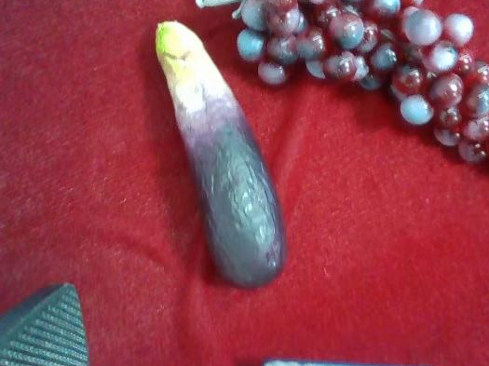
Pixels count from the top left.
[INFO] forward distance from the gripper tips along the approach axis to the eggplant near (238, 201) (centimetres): 16.5
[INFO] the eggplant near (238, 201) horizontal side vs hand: left
